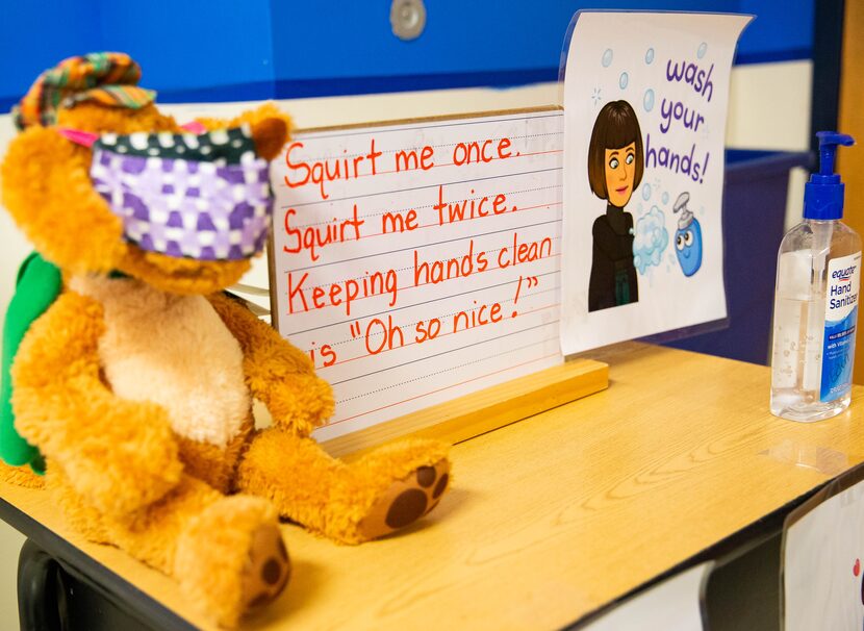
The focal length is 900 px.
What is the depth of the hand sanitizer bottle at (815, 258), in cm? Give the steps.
Opposite edges: (830, 130), (808, 421)
Real span ≈ 31.6 cm
Span in the image = √((830 − 808)² + (421 − 130)²) = 292 px
Distance = focal length × real span ÷ span in the image = 900 × 31.6 ÷ 292 = 97.4 cm
